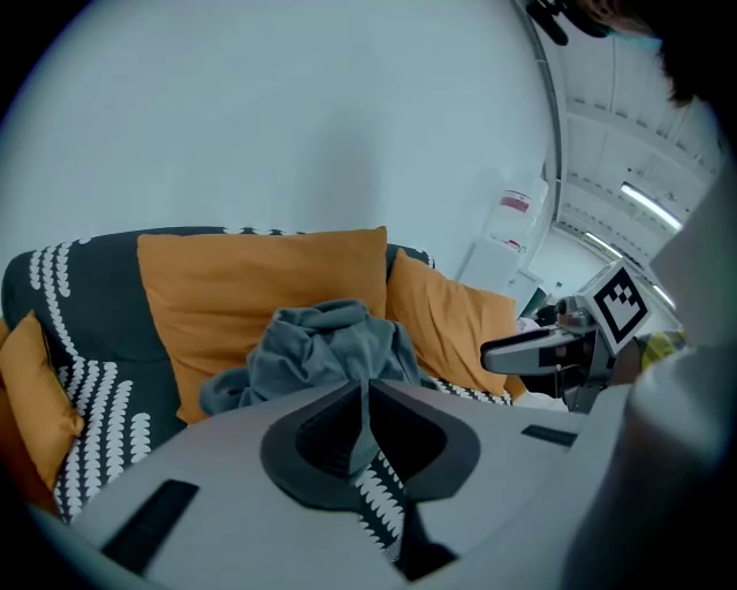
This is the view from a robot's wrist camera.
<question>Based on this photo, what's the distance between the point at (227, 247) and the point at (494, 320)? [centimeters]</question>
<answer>68.6 centimetres</answer>
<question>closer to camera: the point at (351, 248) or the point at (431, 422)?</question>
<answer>The point at (431, 422), by the look of it.</answer>
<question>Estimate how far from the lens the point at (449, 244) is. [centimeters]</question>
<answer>Looks like 83.4 centimetres.</answer>
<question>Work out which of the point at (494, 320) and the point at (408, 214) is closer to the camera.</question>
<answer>Looks like the point at (494, 320).</answer>
